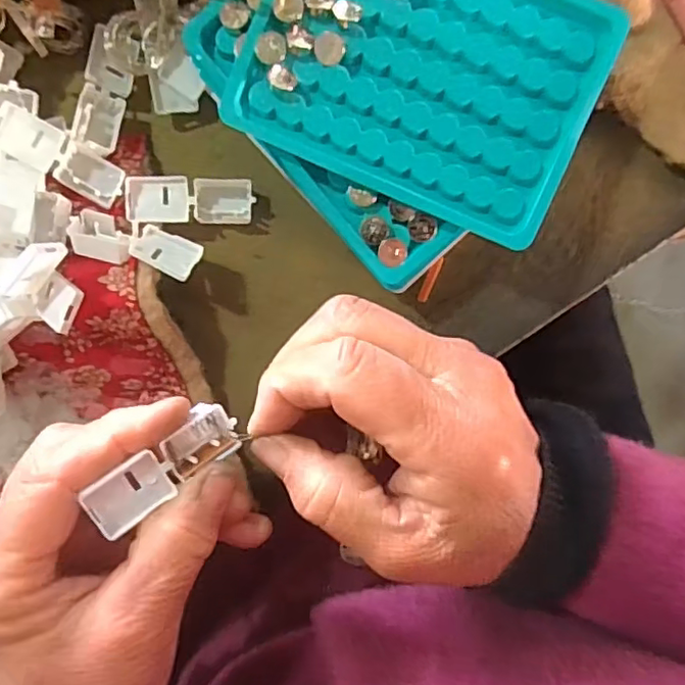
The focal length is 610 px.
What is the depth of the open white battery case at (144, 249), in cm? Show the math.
Endpoints: (67, 226), (199, 261)
Physical size: about 5.9 cm
Apparent size = sqrt((199 - 67)^2 + (261 - 226)^2) = 137 px
Distance = focal length * physical size / apparent size = 610 * 5.9 / 137 = 26.3 cm
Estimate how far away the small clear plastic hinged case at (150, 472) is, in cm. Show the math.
Endpoints: (92, 523), (233, 417)
Physical size: about 6.0 cm
Apparent size = sqrt((233 - 92)^2 + (523 - 417)^2) = 176 px
Distance = focal length * physical size / apparent size = 610 * 6.0 / 176 = 20.8 cm
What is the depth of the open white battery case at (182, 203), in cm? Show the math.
Endpoints: (124, 200), (255, 200)
Physical size: about 5.9 cm
Apparent size = 255 - 124 = 131 px
Distance = focal length * physical size / apparent size = 610 * 5.9 / 131 = 27.5 cm
